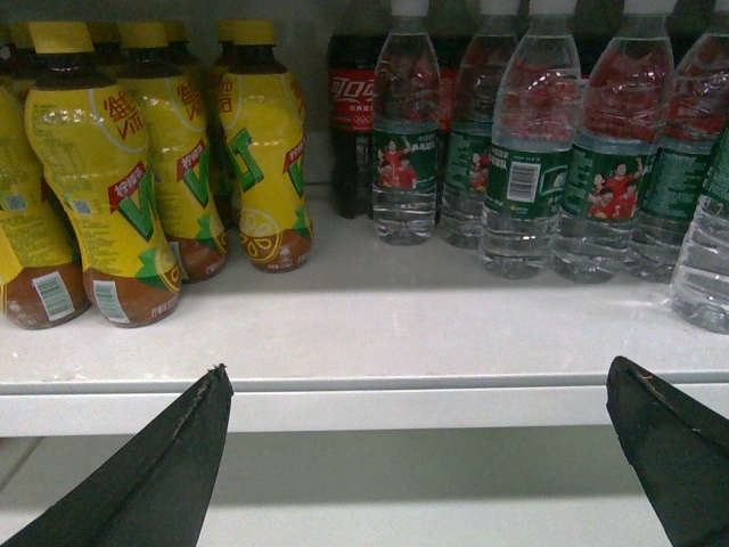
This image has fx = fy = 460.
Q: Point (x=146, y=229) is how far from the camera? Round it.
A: 13 in from the camera.
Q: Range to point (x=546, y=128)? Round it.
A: I'd estimate 14 in.
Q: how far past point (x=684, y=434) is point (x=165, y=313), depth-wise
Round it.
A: It's 11 in deeper.
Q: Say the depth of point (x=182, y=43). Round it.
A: I'd say 14 in.
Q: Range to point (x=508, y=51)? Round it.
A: Point (x=508, y=51) sits about 15 in away.
